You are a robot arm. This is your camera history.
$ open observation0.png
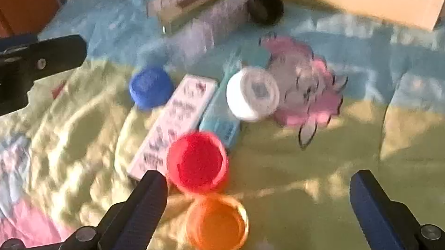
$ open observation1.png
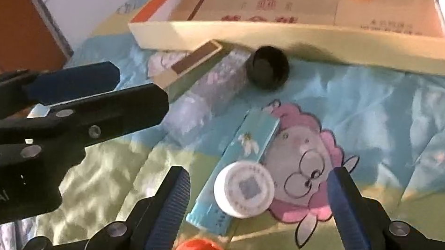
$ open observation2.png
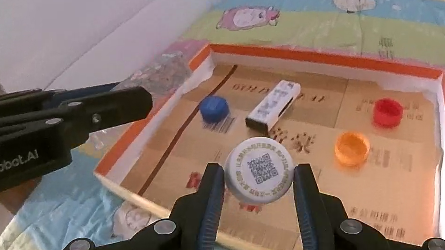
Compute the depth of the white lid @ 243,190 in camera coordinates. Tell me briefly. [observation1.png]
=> Looks like 13.8 centimeters.
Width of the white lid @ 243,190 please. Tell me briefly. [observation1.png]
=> Best guess: 3.1 centimeters.
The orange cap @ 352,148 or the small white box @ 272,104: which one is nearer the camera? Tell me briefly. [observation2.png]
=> I'd say the orange cap.
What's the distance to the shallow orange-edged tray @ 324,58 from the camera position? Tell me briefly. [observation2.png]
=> Close to 32.5 centimeters.
